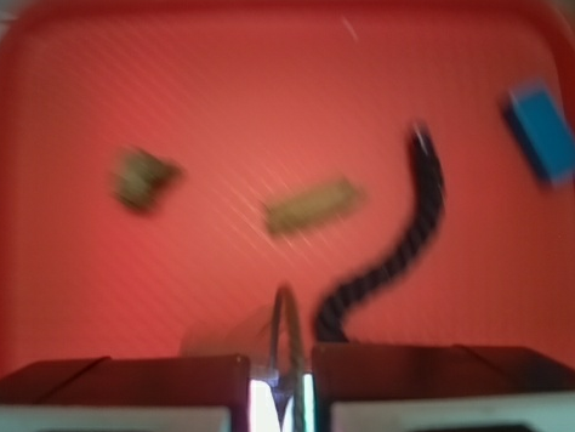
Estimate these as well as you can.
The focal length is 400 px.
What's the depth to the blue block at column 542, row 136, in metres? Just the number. 0.269
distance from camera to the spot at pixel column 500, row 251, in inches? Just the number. 10.7
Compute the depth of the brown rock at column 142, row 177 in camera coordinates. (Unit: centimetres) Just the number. 24.0
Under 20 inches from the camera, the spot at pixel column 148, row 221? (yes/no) Yes
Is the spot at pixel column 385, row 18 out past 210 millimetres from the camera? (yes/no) Yes
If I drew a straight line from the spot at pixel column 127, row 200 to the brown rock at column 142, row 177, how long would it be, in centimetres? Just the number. 1.7
